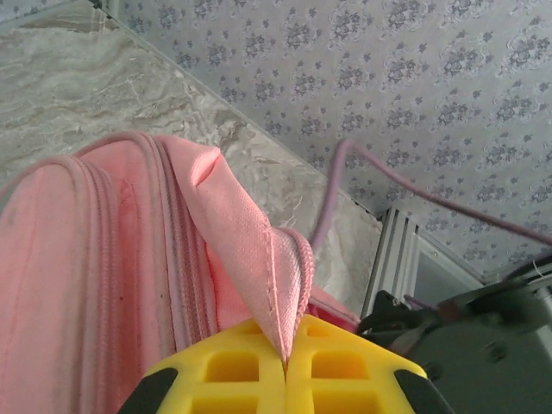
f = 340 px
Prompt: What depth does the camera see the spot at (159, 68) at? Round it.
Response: 0.61 metres

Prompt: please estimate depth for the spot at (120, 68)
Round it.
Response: 0.57 metres

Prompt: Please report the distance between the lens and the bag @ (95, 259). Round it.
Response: 0.12 metres

